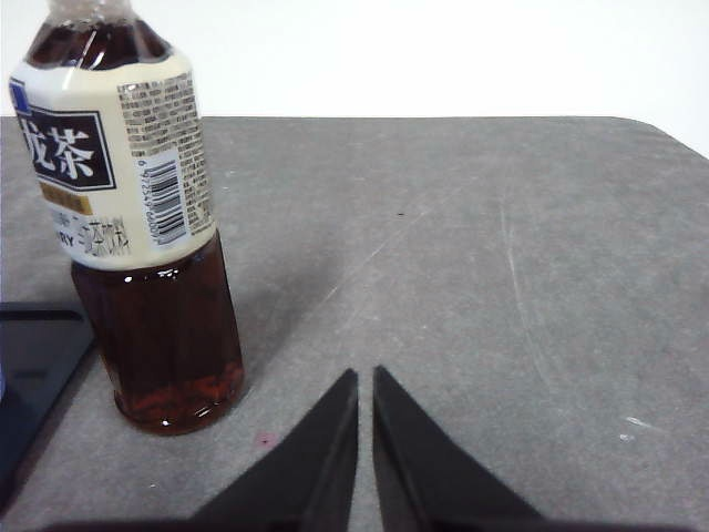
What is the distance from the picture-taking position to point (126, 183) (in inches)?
6.97

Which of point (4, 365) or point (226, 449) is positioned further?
point (4, 365)

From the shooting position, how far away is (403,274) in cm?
37.0

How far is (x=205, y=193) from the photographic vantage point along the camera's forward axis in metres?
0.206

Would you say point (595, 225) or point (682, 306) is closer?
point (682, 306)

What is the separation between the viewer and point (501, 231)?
0.425 m

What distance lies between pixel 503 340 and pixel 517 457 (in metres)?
0.083

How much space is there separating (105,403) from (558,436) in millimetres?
234

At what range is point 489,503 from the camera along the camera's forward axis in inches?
2.69

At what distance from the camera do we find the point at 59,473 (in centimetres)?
23.0

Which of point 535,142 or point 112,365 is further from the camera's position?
point 535,142

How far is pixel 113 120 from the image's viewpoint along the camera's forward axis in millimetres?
165

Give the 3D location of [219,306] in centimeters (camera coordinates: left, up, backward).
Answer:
(6.7, -2.0, -23.5)

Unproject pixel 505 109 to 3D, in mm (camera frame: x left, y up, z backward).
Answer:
(-193, 211, -681)

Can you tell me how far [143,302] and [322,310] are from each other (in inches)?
5.65

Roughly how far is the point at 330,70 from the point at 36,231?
397 millimetres

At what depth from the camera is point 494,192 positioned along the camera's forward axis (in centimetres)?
48.9
